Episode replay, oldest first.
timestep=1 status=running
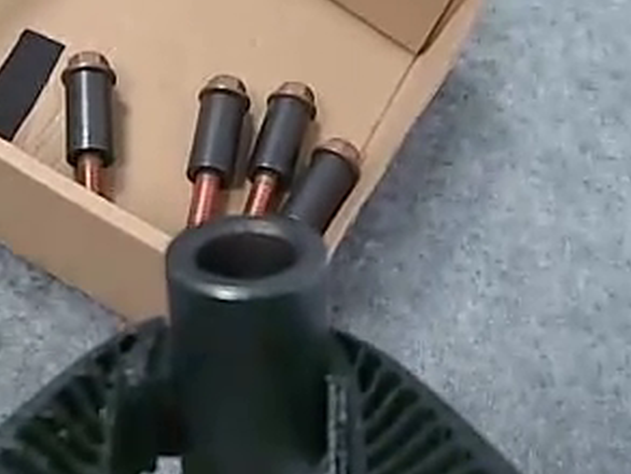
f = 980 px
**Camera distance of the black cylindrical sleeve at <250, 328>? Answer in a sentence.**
It's roughly 11.7 centimetres from the lens.

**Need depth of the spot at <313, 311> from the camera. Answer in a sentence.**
The camera is 12.1 centimetres from the spot at <313, 311>.

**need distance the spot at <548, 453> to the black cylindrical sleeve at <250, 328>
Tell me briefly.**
Straight line: 28.7 centimetres.

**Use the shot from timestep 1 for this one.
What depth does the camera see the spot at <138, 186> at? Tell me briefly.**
Maybe 36.9 centimetres.

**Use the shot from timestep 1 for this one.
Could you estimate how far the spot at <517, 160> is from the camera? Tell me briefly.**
Maybe 42.6 centimetres.

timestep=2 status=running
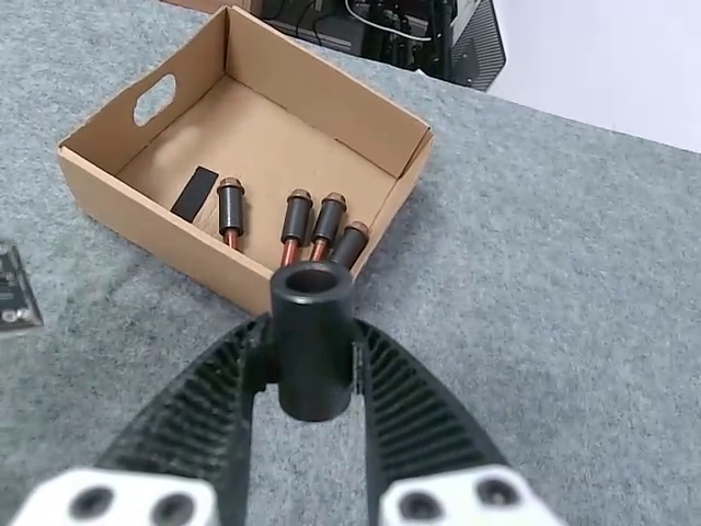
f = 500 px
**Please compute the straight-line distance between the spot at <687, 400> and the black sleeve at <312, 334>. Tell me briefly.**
Approximately 43.9 centimetres.

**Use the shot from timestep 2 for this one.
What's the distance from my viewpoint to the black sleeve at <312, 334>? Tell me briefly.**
Approximately 11.9 centimetres.

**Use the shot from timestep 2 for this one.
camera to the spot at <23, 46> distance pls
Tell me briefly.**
39.9 centimetres from the camera.

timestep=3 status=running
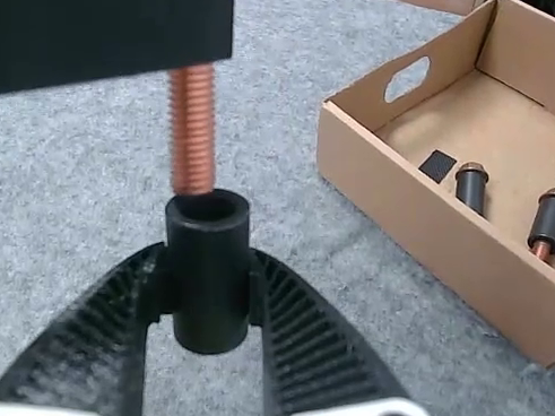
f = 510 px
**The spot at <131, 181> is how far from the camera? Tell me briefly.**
37.7 centimetres, roughly.

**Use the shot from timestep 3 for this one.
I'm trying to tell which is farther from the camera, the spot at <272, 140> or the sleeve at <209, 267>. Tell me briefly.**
Looks like the spot at <272, 140>.

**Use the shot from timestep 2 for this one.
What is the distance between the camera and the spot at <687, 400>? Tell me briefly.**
Roughly 42.2 centimetres from the viewpoint.

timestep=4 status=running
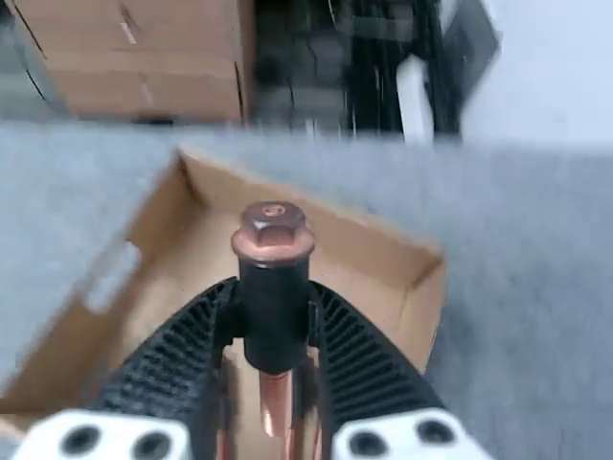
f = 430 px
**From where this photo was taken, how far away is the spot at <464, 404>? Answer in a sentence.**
That's 28.4 centimetres.

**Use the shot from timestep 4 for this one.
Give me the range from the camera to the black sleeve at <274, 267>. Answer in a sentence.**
It's 11.3 centimetres away.

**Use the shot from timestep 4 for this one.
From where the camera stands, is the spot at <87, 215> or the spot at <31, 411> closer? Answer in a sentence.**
The spot at <31, 411> is closest.

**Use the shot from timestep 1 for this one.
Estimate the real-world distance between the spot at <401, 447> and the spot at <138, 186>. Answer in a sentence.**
The distance is about 27.4 centimetres.

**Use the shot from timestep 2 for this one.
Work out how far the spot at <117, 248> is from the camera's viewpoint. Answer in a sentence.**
It's roughly 34.8 centimetres from the lens.

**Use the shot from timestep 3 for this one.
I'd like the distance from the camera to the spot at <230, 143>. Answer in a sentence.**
The depth is 39.2 centimetres.

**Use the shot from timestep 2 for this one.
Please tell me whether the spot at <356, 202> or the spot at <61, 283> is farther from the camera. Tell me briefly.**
Farther: the spot at <356, 202>

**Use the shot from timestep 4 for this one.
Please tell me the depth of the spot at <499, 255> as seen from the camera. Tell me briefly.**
Estimated at 32.3 centimetres.

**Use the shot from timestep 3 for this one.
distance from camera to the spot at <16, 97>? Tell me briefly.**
44.4 centimetres.

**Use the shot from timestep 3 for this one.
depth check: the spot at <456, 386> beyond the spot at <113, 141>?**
No

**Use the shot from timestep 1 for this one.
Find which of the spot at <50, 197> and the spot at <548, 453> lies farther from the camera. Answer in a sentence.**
That's the spot at <548, 453>.

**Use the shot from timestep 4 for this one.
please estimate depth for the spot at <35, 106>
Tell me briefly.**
Estimated at 133.9 centimetres.

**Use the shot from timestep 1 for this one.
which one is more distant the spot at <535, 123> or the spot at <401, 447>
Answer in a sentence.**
My answer is the spot at <535, 123>.

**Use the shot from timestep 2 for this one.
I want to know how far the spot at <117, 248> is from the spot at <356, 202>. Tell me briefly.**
About 18.3 centimetres apart.

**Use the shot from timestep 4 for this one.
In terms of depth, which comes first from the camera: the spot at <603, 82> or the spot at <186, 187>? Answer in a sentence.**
It looks like the spot at <186, 187> is nearer.

